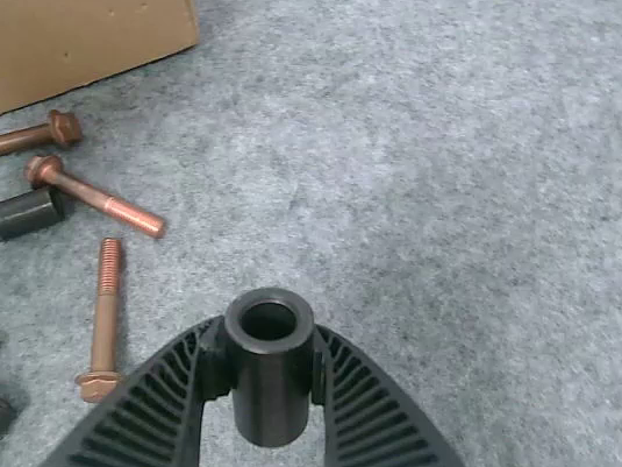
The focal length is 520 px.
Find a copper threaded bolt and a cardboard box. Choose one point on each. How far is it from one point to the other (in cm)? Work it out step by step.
Copper threaded bolt: at (44, 170), depth ≈ 25.5 cm
Cardboard box: at (5, 44), depth ≈ 25.0 cm
Offset across the image ≈ 6.1 cm
Depth offset = 25.5 − 25.0 = 0.5 cm
Distance = √(offset across the image² + depth offset²) = √(6.1² + 0.5²) = 6.1 cm
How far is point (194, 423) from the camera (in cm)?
10.2
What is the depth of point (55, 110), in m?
0.268
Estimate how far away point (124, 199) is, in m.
0.263
